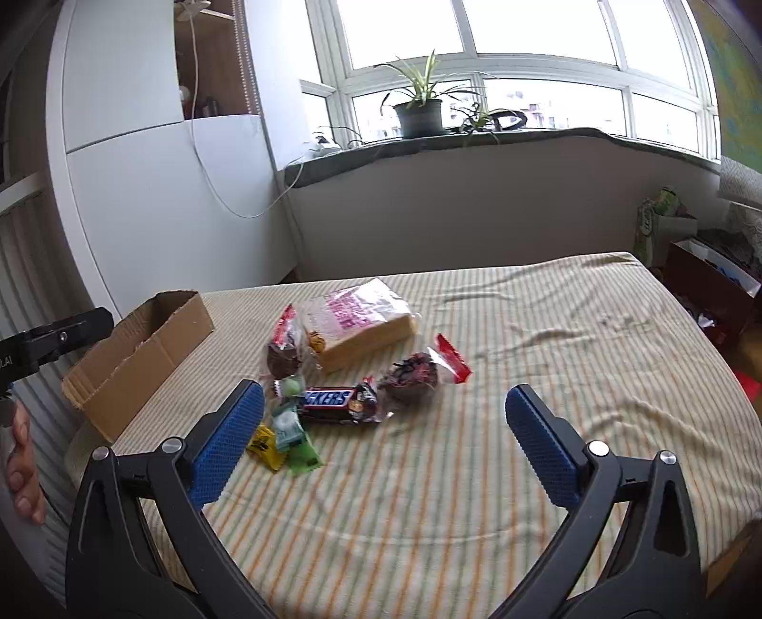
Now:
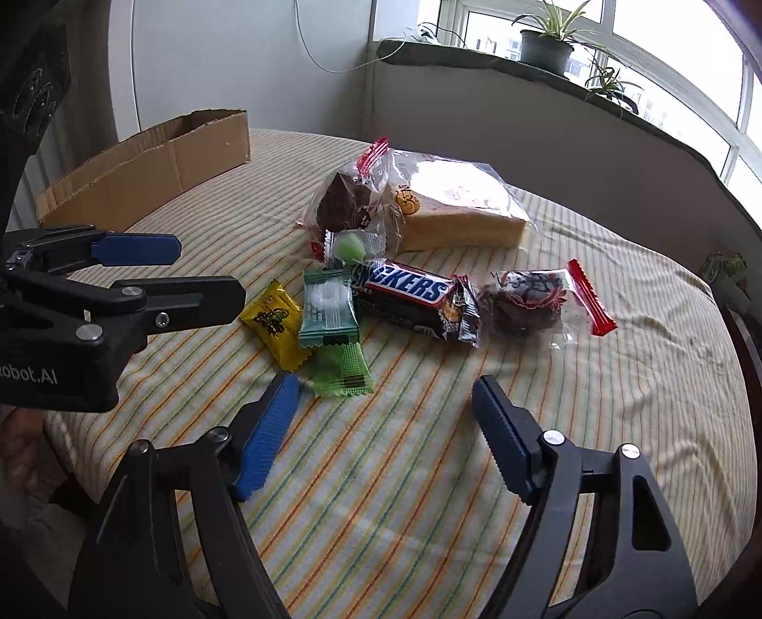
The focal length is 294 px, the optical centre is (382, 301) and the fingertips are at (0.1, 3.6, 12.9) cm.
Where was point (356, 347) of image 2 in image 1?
[308, 444]
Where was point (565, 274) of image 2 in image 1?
[428, 350]
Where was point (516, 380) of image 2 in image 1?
[411, 433]
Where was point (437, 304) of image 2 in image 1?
[345, 405]
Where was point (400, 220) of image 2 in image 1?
[316, 357]
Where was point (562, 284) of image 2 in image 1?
[426, 359]
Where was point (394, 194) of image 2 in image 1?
[308, 341]
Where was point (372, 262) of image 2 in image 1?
[304, 392]
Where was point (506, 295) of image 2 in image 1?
[388, 383]
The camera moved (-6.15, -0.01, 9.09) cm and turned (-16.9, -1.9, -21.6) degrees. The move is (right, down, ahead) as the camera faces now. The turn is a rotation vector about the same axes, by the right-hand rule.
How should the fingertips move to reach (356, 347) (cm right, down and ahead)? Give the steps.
Match in image 1: (308, 444)
Lens distortion: too large to triangulate
Depth by eye: about 12.8 cm
Right of the camera = (x - centre x) * depth / focal length = (356 - 382) * 12.8 / 294 = -1.1 cm
Down from the camera = (y - centre y) * depth / focal length = (347 - 301) * 12.8 / 294 = 2.0 cm
Offset = (right, down, depth) - fingertips = (-1.1, 2.0, 12.8) - (0.1, 3.6, 12.9) = (-1.2, -1.6, -0.1) cm
Between the fingers? maybe
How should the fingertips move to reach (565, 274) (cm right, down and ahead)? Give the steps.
Match in image 1: (428, 350)
Lens distortion: too large to triangulate
Depth by eye: about 13.7 cm
Right of the camera: about 9.9 cm
Down from the camera: about -1.5 cm
Offset = (right, down, depth) - fingertips = (9.9, -1.5, 13.7) - (0.1, 3.6, 12.9) = (9.8, -5.1, 0.8) cm
Between the fingers? no
